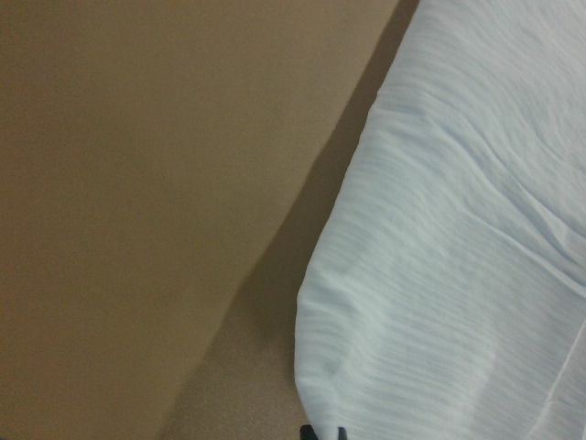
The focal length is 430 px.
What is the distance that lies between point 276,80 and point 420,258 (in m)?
0.103

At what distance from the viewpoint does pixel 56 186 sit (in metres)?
0.161

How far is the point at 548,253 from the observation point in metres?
0.226

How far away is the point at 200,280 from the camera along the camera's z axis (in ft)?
0.583

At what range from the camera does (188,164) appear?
0.175 meters

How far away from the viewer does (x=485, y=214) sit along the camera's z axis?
20.7 cm

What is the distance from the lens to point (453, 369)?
0.671ft

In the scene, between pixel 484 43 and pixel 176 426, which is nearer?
pixel 176 426

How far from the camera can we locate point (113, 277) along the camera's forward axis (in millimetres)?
168

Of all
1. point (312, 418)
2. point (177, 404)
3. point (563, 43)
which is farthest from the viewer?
point (563, 43)

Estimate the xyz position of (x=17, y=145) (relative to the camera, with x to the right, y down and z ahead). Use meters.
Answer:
(-0.102, -0.029, 0.157)

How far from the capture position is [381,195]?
18.3 centimetres

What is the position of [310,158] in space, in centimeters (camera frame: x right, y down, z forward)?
(0.8, -2.9, 19.1)

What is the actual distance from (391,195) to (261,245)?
60 mm

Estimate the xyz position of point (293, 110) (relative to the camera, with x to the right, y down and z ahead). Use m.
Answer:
(0.000, -0.049, 0.188)

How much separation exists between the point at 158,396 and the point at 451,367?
0.441 ft

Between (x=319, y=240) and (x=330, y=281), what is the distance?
18 millimetres

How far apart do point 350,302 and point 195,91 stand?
0.356 ft

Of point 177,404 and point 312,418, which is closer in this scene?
point 312,418

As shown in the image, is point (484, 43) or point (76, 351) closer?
point (76, 351)

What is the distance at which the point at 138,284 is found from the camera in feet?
0.560

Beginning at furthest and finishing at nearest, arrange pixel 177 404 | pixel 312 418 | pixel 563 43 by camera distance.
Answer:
1. pixel 563 43
2. pixel 177 404
3. pixel 312 418

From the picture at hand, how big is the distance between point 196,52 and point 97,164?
60mm
